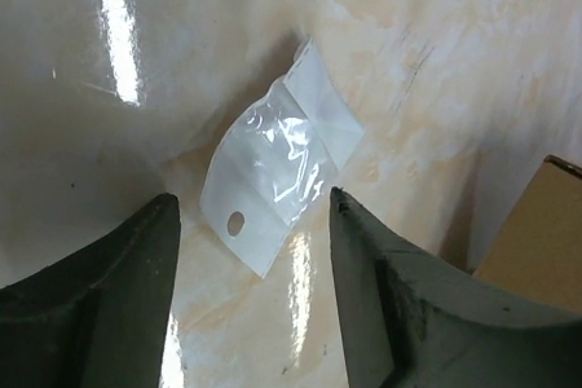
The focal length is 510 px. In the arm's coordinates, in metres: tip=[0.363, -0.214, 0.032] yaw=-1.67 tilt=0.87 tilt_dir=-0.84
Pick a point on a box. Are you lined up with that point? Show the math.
Box: pixel (573, 248)
Going straight down, the gripper lands at: (225, 191)
Error right in the image ≈ 0.137 m
Error up in the image ≈ -0.043 m
Image right, in the arm's axes = (cos(yaw), sin(yaw)) = (cos(-1.67), sin(-1.67)) = (-0.099, -0.995)
Image up, in the arm's axes = (-sin(yaw), cos(yaw)) = (0.995, -0.099)
Move = error right · image right + error up · image up = 0.137 · (-0.099, -0.995) + (-0.043) · (0.995, -0.099) = (-0.056, -0.132) m
Goal = tip + move = (0.363, -0.214) + (-0.056, -0.132) = (0.307, -0.346) m
Length of the move = √((-0.056)² + (-0.132)²) = 0.143 m
Lined up (within 0.02 m)? 0.143 ≥ 0.02, so no
